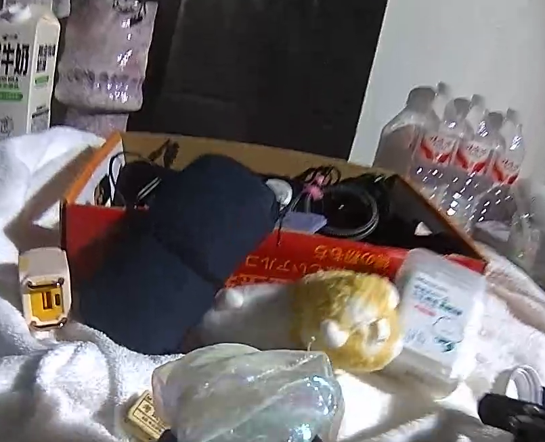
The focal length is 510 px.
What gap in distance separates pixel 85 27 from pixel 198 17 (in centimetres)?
13.8

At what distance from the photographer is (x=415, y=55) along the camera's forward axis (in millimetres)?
714

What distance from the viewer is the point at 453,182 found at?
0.755 m

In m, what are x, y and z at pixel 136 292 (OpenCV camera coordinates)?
(-0.080, 0.041, 0.290)

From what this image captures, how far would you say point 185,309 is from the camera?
0.958ft

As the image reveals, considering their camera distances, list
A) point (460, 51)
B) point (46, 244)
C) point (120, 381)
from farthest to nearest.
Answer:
point (460, 51), point (46, 244), point (120, 381)

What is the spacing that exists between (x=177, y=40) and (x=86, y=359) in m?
0.458

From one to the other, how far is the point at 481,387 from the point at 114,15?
0.554m

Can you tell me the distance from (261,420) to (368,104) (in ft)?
2.216

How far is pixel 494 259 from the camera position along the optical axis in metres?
0.517

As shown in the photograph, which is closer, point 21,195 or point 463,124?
point 21,195

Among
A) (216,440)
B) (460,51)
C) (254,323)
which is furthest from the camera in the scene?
(460,51)

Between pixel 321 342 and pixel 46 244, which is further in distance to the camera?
pixel 46 244

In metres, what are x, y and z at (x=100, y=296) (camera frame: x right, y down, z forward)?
(-0.105, 0.044, 0.293)

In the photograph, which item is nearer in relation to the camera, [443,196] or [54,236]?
[54,236]

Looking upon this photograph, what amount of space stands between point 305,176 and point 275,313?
27.3 cm

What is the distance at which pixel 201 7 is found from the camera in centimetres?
58.5

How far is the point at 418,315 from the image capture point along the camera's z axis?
0.299 meters

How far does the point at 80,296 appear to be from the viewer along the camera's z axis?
0.992ft

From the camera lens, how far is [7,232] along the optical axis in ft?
1.180

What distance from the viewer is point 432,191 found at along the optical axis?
77.6 centimetres

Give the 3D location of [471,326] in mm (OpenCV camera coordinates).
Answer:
(126, 62, 297)

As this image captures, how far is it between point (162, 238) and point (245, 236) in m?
0.050
